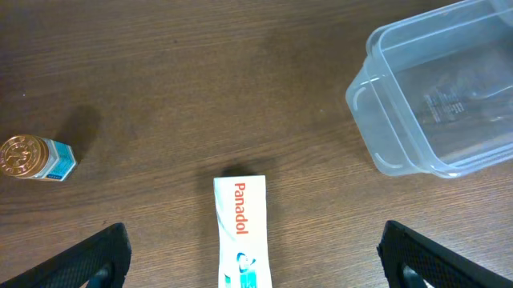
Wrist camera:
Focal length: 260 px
Prompt: How far would my fingertips travel in a straight line to get to the gold lid at (24, 151)? Use mm. Answer in JSON.
Response: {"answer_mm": 250}

